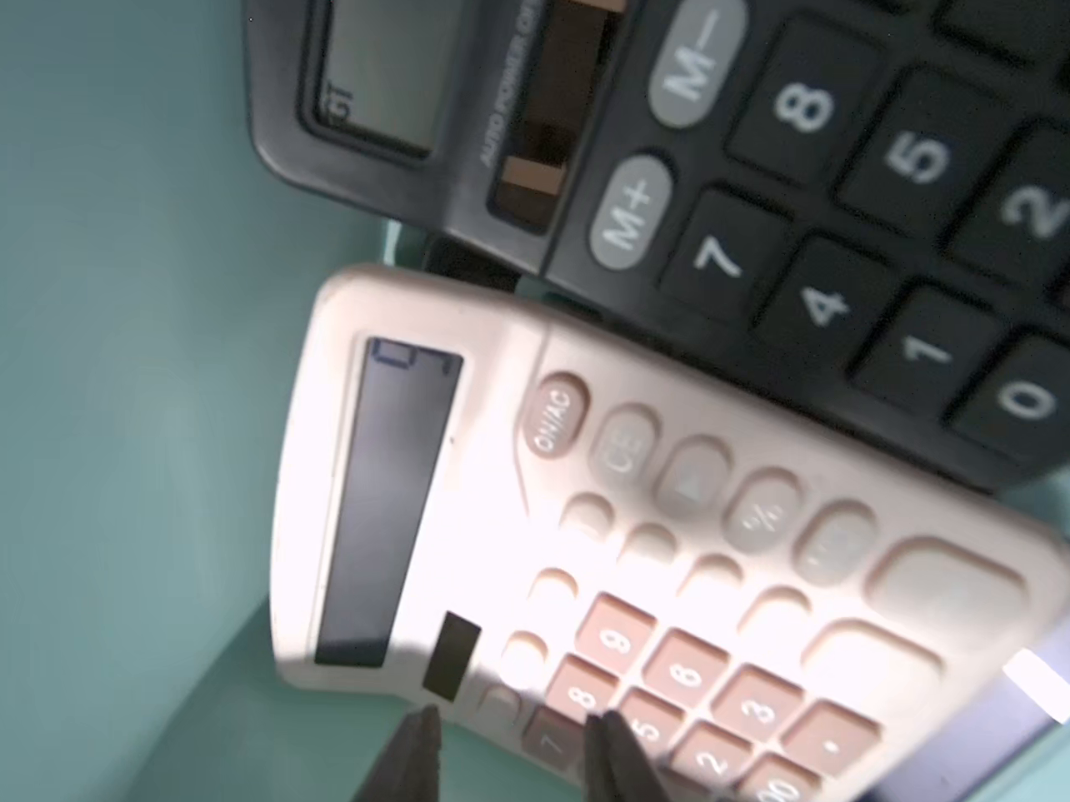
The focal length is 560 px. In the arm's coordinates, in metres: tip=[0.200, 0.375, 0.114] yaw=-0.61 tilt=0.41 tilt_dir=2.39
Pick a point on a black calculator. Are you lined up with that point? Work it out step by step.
Black calculator: at (953, 190)
Where the gripper would land: (582, 606)
Gap right in the image ~ 0.048 m
Gap up in the image ~ 0.081 m
Image right, in the arm's axes = (cos(yaw), sin(yaw)) = (cos(-0.61), sin(-0.61)) = (0.820, -0.573)
Image up, in the arm's axes = (-sin(yaw), cos(yaw)) = (0.573, 0.820)
Move = gap right * image right + gap up * image up = 0.048 * (0.820, -0.573) + 0.081 * (0.573, 0.820) = (0.086, 0.039) m
Target = tip + move = (0.200, 0.375) + (0.086, 0.039) = (0.286, 0.414) m
Distance to move = sqrt(0.086**2 + 0.039**2) = 0.094 m
Lined up (within 0.02 m)? 0.094 >= 0.02, so no
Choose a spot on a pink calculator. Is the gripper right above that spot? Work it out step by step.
Pink calculator: at (692, 580)
Where the gripper would land: (582, 606)
Gap right in the image ~ 0.022 m
Gap up in the image ~ 0.010 m
Image right, in the arm's axes = (cos(yaw), sin(yaw)) = (cos(-0.61), sin(-0.61)) = (0.820, -0.573)
Image up, in the arm's axes = (-sin(yaw), cos(yaw)) = (0.573, 0.820)
Move = gap right * image right + gap up * image up = 0.022 * (0.820, -0.573) + 0.010 * (0.573, 0.820) = (0.024, -0.004) m
Target = tip + move = (0.200, 0.375) + (0.024, -0.004) = (0.224, 0.371) m
Distance to move = sqrt(0.024**2 + (-0.004)**2) = 0.024 m
Lined up (within 0.02 m)? 0.024 >= 0.02, so no
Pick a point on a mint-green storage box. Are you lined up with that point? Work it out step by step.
Mint-green storage box: at (1, 364)
Where the gripper would land: (582, 606)
Gap right in the image ~ -0.068 m
Gap up in the image ~ 0.060 m
Image right, in the arm's axes = (cos(yaw), sin(yaw)) = (cos(-0.61), sin(-0.61)) = (0.820, -0.573)
Image up, in the arm's axes = (-sin(yaw), cos(yaw)) = (0.573, 0.820)
Move = gap right * image right + gap up * image up = -0.068 * (0.820, -0.573) + 0.060 * (0.573, 0.820) = (-0.021, 0.088) m
Target = tip + move = (0.200, 0.375) + (-0.021, 0.088) = (0.179, 0.463) m
Distance to move = sqrt((-0.021)**2 + 0.088**2) = 0.090 m
Lined up (within 0.02 m)? 0.090 >= 0.02, so no
